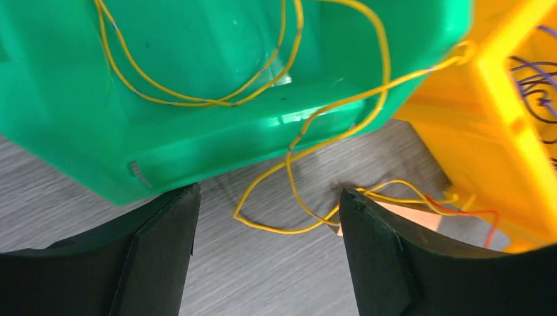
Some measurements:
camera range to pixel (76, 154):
76 millimetres
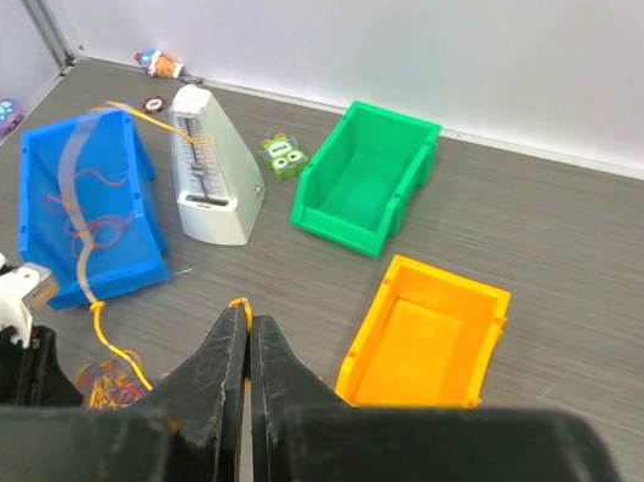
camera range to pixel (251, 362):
102 millimetres
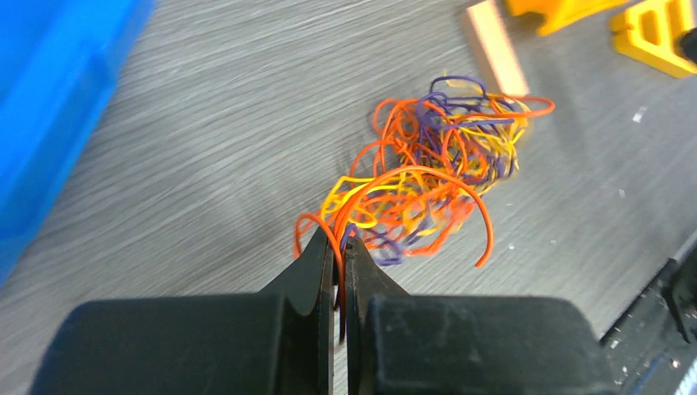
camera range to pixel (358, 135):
223 millimetres
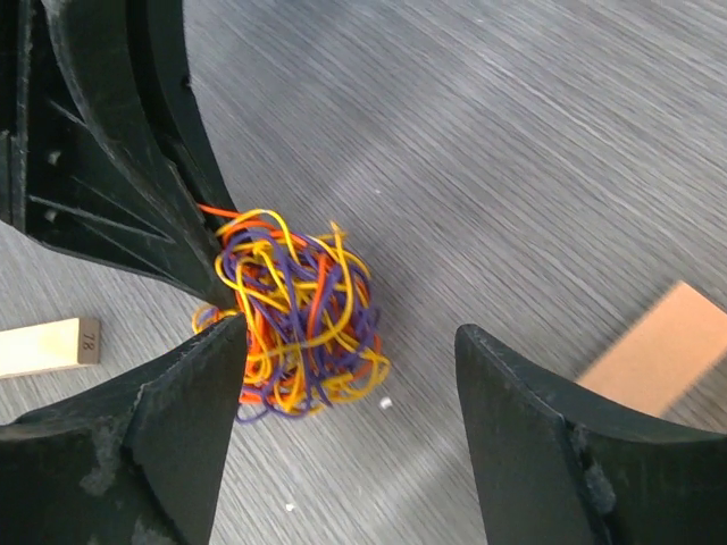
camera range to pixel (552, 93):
217 millimetres
